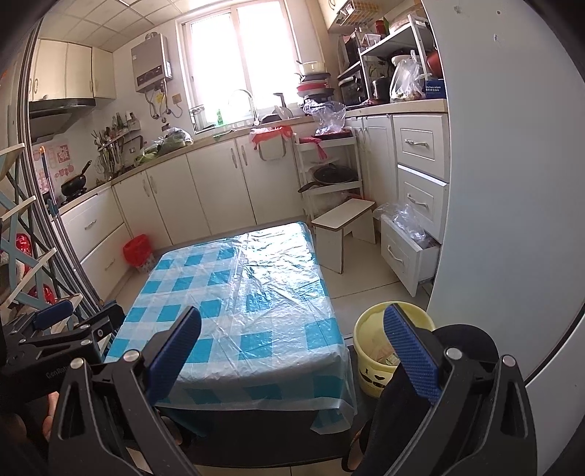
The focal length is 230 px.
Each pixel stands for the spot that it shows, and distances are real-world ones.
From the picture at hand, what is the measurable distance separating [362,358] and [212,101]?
2.218m

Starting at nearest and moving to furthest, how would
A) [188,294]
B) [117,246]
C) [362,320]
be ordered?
[188,294] < [362,320] < [117,246]

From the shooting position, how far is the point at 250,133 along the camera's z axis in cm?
127.0

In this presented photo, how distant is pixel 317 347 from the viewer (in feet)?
1.017

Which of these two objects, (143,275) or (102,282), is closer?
(102,282)

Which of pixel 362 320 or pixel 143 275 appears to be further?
pixel 143 275

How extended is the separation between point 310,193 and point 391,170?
1.775 ft

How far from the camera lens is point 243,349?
33.4 cm

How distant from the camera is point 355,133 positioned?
1196 millimetres

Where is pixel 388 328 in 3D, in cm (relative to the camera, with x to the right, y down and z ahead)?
(5.0, 4.3, 10.4)

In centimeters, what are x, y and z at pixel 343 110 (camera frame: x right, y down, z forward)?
(27.5, -72.6, 102.7)

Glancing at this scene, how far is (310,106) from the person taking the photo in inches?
45.05

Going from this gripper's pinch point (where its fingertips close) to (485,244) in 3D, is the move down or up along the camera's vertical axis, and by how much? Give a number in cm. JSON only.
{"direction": "up", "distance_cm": 4.0}

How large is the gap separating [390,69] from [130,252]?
2.300 m

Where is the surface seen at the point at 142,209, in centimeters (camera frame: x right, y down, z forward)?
(-120.1, -28.9, 150.1)

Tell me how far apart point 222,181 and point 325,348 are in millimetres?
1436

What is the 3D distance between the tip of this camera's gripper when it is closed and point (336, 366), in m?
0.214

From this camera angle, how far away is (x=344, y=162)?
145.2 centimetres

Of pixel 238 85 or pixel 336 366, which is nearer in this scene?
pixel 336 366

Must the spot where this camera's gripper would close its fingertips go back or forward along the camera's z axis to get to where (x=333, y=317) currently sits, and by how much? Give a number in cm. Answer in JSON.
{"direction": "forward", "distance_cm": 23.1}

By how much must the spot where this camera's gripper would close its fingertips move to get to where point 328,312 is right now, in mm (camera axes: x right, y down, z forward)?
(61, 78, 243)

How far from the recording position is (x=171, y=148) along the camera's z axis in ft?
4.418

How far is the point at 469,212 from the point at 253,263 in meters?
0.522

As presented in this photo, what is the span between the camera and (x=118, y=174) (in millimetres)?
1605

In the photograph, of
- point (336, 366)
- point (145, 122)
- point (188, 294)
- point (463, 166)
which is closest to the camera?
point (336, 366)

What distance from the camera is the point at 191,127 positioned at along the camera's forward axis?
170.8 centimetres

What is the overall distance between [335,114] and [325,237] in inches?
26.83
